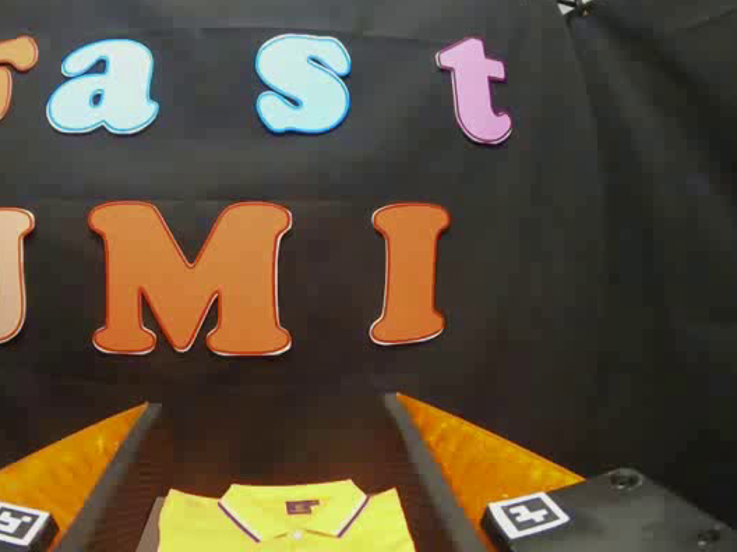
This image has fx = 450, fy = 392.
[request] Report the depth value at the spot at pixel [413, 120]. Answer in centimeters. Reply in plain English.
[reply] Along the camera's viewing axis, the spot at pixel [413, 120] is 90.3 cm out.
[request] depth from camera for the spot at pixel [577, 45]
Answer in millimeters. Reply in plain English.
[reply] The spot at pixel [577, 45] has a depth from the camera of 1052 mm.
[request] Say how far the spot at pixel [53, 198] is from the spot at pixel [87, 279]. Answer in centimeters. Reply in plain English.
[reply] The segment joining the spot at pixel [53, 198] and the spot at pixel [87, 279] has a length of 20.0 cm.
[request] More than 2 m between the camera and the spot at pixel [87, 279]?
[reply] No.
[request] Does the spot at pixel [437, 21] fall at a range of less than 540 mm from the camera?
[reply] No.
